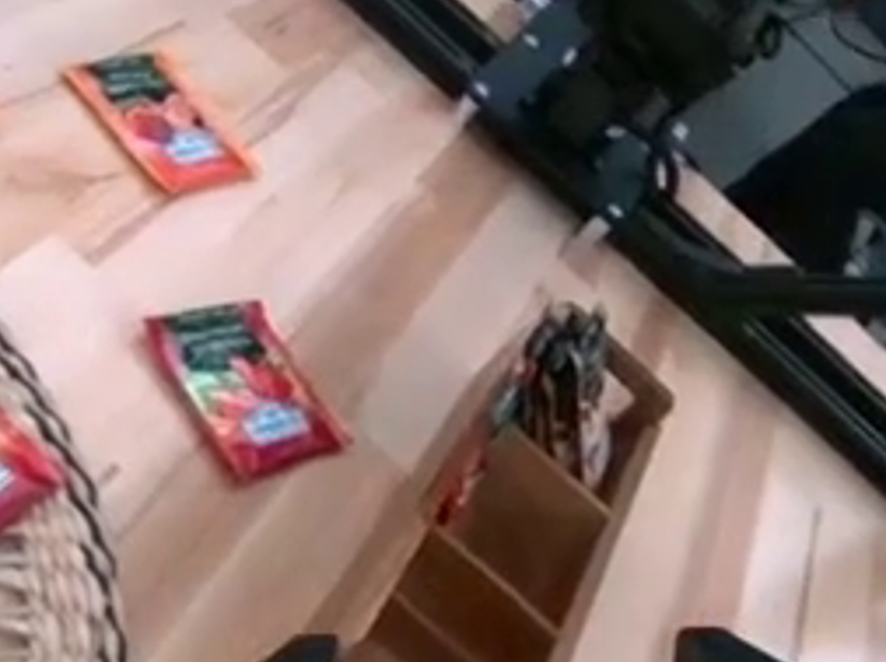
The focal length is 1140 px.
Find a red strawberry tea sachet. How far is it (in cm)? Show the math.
Location: (271, 425)
Opposite edges: (194, 311), (297, 465)
Size in the image = sqrt((297 - 194)^2 + (465 - 311)^2) = 185 px
True size: about 7.7 cm
Depth = focal length * true size / size in the image = 1140 * 7.7 / 185 = 47.4 cm
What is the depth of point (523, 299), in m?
0.619
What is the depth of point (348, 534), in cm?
44.7
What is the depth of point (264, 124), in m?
0.566
